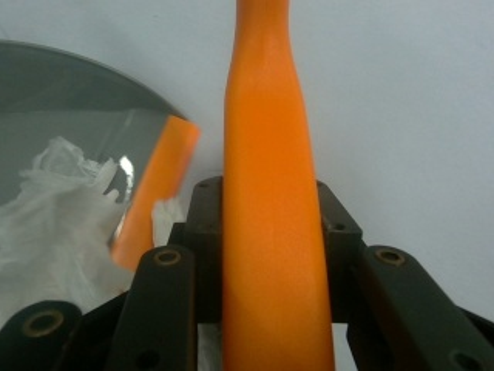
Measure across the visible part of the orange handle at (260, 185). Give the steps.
Physical size ≈ 2.2 cm
Opposite edges: (224, 185), (315, 185)
Size in pixels = 315 - 224 = 91 px
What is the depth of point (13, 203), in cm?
14.8
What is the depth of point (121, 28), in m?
0.207
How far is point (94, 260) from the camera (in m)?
0.127
